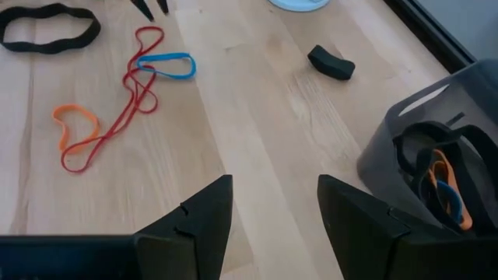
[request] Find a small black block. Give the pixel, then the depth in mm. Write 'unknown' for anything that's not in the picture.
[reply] (331,62), 294mm
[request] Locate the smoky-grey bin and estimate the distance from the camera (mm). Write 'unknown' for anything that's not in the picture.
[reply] (436,171), 228mm
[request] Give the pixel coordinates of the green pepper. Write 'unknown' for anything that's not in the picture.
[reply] unknown
